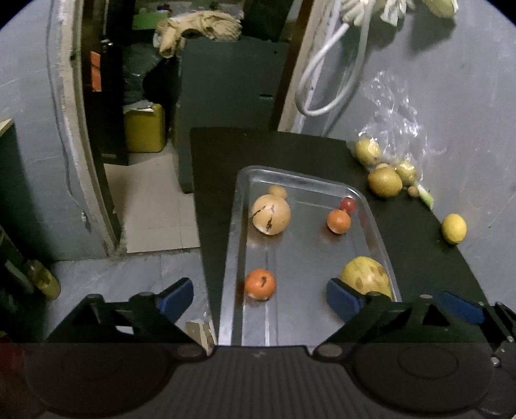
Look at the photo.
If you cut out the yellow-green mango and the large tan round fruit @ (270, 214) and pasted them in a row reversing their left-to-right order, which would be leftmost, the large tan round fruit @ (270, 214) or the yellow-green mango?
Answer:
the yellow-green mango
Making a two-panel strip of the small red fruit @ (348, 204) and the lemon arranged as they are in the photo, which panel goes on the right, the lemon or the small red fruit @ (348, 204)?
Answer:
the lemon
If the arm drove the camera straight at either of the small red fruit @ (348, 204) or the yellow-green mango at the same speed, which would leave more time to stop before impact?
Answer:
the small red fruit
Printed on a clear overhead transparency and flipped over, which side of the lemon would the yellow-green mango show up on, left or right?
Answer:
right
In image pixel coordinates, with x growing rightward, does the small red fruit @ (348, 204) have a smaller x value than the large tan round fruit @ (270, 214)?
Answer:
no
In a depth visualization where nearer surfaces are drawn brighter, which would appear darker, the yellow-green mango or the lemon?
Answer:
the lemon
